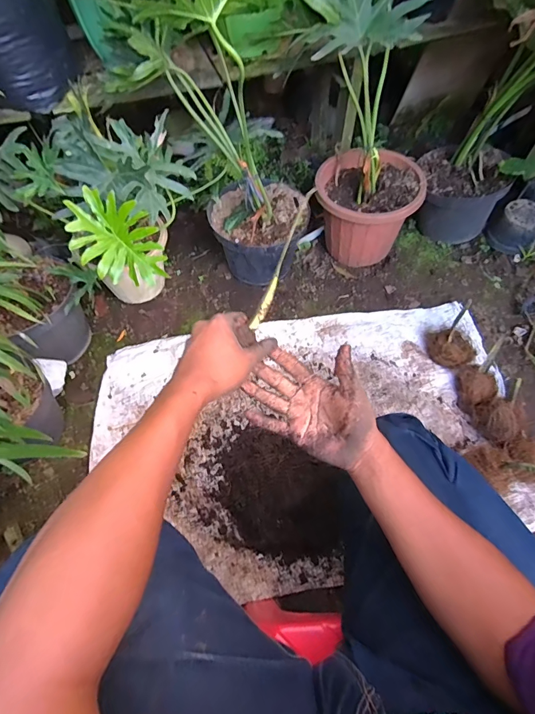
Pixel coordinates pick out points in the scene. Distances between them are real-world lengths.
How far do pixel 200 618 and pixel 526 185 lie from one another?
56.96 inches

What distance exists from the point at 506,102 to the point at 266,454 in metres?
1.074

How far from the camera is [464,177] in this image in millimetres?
1107

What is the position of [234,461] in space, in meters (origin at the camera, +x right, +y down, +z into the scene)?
(-0.071, 0.225, 0.810)

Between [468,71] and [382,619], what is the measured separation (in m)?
1.766

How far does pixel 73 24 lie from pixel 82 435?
1.007 m

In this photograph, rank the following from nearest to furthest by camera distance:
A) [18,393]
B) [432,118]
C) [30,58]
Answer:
[18,393] → [30,58] → [432,118]

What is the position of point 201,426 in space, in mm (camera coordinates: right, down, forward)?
(-155, 164, 884)

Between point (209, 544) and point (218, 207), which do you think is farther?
point (218, 207)

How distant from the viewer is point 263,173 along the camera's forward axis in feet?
4.448

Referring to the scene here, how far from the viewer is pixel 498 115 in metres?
1.005

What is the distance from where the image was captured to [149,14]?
0.606 m

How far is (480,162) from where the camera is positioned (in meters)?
1.104

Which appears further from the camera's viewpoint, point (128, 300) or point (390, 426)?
point (128, 300)

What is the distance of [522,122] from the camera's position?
4.648 ft

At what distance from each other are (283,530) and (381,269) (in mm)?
817

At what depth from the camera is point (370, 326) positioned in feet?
3.375

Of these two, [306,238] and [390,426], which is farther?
[306,238]

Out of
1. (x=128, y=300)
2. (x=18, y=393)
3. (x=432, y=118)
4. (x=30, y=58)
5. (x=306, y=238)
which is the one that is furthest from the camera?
(x=432, y=118)

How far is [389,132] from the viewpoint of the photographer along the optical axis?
1.523 m

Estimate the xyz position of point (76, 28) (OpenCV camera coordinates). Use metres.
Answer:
(-0.476, -0.818, 0.935)

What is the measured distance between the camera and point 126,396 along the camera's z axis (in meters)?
0.937

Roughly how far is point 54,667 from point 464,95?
1942 mm
